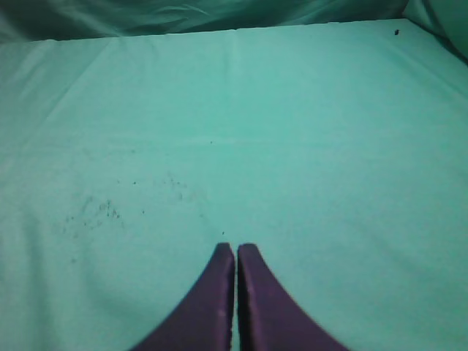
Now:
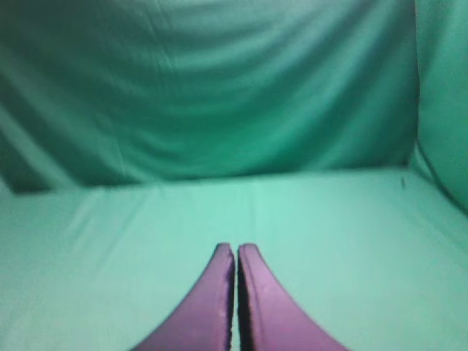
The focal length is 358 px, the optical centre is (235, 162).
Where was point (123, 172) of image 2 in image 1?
[76, 20]
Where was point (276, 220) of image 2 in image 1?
[253, 69]
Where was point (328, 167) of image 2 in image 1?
[314, 21]
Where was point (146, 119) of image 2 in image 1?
out of view
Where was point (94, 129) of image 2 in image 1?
out of view
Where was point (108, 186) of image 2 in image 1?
[59, 37]
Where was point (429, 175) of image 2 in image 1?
[428, 23]
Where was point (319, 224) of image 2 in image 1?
[301, 72]
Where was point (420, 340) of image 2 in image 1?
[403, 174]
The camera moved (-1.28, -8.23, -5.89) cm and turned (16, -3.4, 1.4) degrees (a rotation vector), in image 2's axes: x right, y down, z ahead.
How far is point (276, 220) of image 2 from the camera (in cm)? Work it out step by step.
Match in image 1: (253, 69)
Lens distortion: small
Without the rotation = (253, 69) rotated by (-16, 3.4, -1.4) degrees = (273, 170)
Parallax in y = 170 - 220 = -50 px
Pixels from centre = 170 - 162 = 8 px
Depth = (focal length × move down - pixels from centre × move ahead) / parallax = (358 × (-8.23) - 8 × (-5.89)) / (-50) = (-2946.34 - (-47.12)) / (-50) = -2899.22 / (-50) = 58.0 cm
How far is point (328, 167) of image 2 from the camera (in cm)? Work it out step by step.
Match in image 1: (314, 21)
Lens distortion: small
Without the rotation = (314, 21) rotated by (-16, 3.4, -1.4) degrees = (329, 124)
Parallax in y = 124 - 167 = -43 px
Pixels from centre = 124 - 162 = -38 px
Depth = (focal length × move down - pixels from centre × move ahead) / parallax = (358 × (-8.23) - (-38) × (-5.89)) / (-43) = (-2946.34 - 223.82) / (-43) = -3170.16 / (-43) = 73.7 cm
